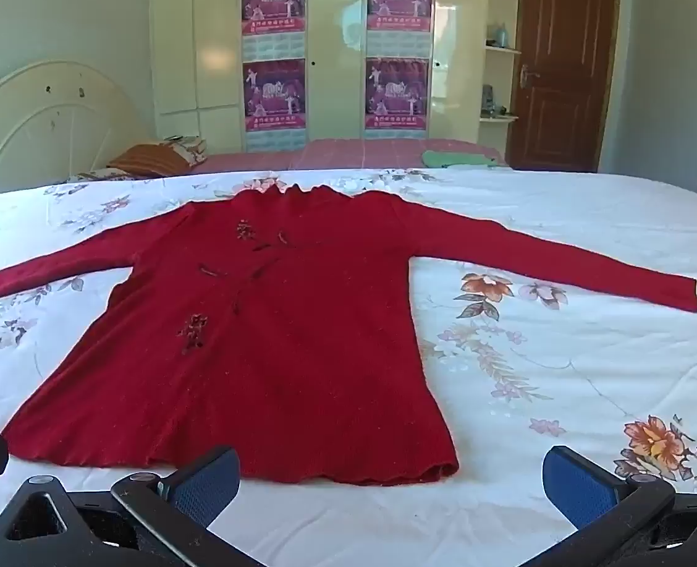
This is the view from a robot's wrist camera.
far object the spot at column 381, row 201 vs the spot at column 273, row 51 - the spot at column 273, row 51
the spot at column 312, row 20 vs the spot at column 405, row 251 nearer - the spot at column 405, row 251
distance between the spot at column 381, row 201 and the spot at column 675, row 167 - 2.84 meters
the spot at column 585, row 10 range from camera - 2.76 meters
